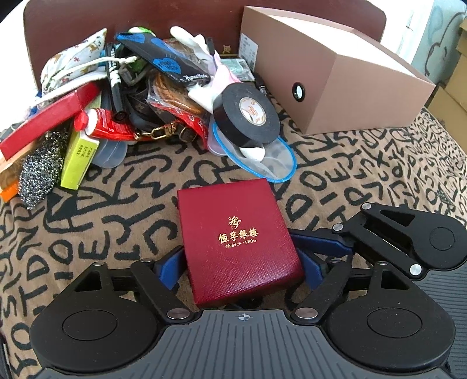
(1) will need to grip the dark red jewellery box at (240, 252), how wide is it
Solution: Approximately 6.4 centimetres
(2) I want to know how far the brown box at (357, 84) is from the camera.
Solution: Approximately 20.9 centimetres
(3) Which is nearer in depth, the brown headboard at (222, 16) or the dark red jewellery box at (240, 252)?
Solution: The dark red jewellery box
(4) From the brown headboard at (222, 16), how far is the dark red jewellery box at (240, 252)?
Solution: Approximately 41.7 centimetres
